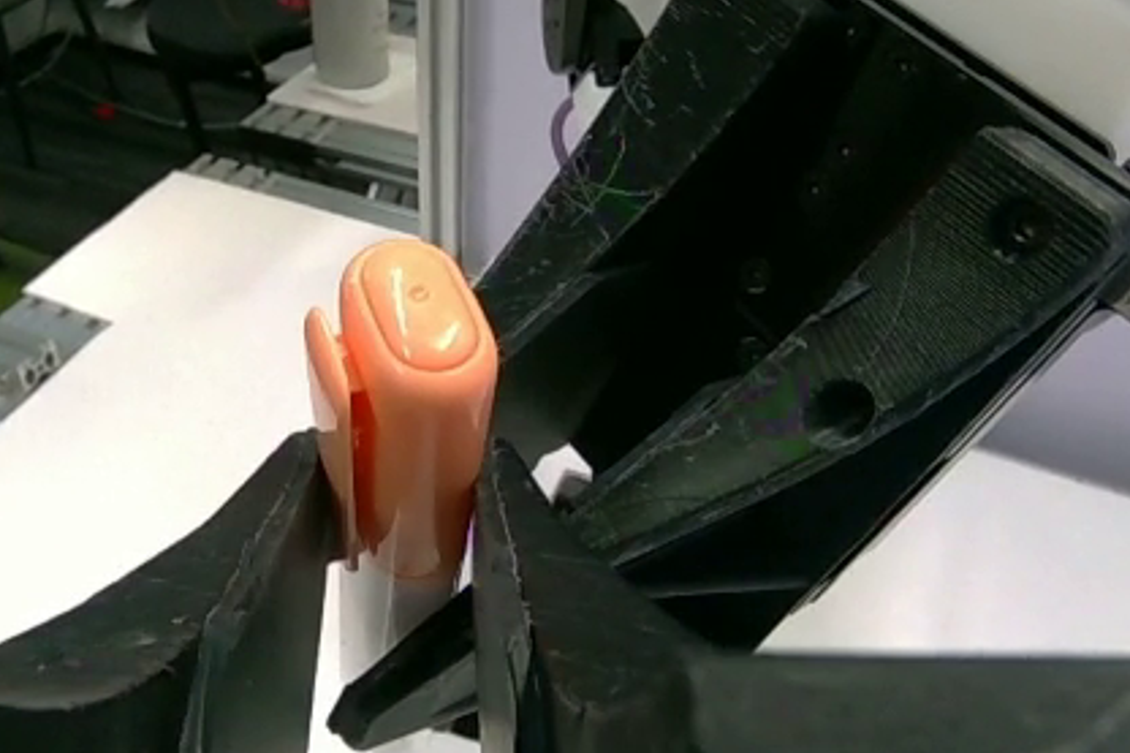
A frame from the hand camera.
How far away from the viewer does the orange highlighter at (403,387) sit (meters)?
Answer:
0.111 m
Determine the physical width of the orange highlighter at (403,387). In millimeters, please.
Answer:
19 mm
